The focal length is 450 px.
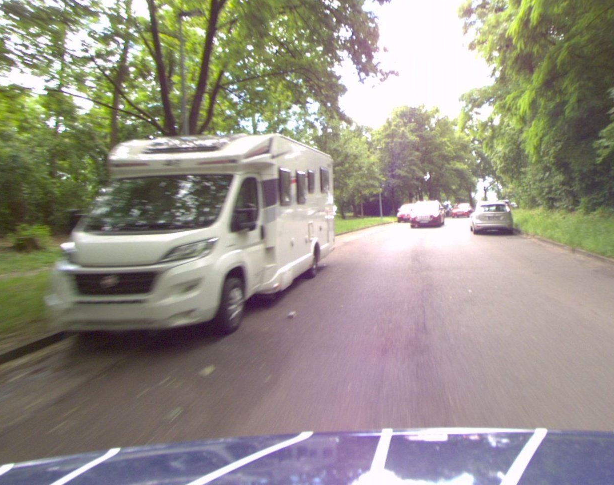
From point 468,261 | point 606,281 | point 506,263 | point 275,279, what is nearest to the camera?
point 275,279

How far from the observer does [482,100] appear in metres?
21.9

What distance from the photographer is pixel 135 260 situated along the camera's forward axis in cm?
540

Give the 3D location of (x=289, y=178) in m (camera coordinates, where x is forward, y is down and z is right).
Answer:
(7.96, -1.12, -0.25)

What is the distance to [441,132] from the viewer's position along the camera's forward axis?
52.8 meters

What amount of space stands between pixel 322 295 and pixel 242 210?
94.8 inches

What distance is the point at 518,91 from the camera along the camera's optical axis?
18.4 m

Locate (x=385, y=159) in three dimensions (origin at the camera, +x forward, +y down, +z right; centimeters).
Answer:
(4213, -786, 761)

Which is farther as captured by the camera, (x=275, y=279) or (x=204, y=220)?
(x=275, y=279)

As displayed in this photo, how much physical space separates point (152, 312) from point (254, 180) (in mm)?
2509

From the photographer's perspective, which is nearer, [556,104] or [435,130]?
[556,104]

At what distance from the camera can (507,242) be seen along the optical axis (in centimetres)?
1561

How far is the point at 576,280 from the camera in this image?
8.08 meters

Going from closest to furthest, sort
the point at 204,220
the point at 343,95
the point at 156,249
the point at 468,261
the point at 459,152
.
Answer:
the point at 156,249 < the point at 204,220 < the point at 468,261 < the point at 343,95 < the point at 459,152

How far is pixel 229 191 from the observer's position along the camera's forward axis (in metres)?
6.18

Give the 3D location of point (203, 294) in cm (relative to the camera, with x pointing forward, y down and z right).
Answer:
(538, 55, -109)

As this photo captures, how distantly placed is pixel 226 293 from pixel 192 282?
2.09 feet

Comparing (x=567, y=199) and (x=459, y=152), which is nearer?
(x=567, y=199)

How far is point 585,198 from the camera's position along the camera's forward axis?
15996mm

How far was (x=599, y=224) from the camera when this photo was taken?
12.1 meters

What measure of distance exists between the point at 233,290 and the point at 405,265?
5884 millimetres

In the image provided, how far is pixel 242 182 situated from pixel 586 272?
24.1 feet

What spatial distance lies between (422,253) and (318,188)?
15.8 ft
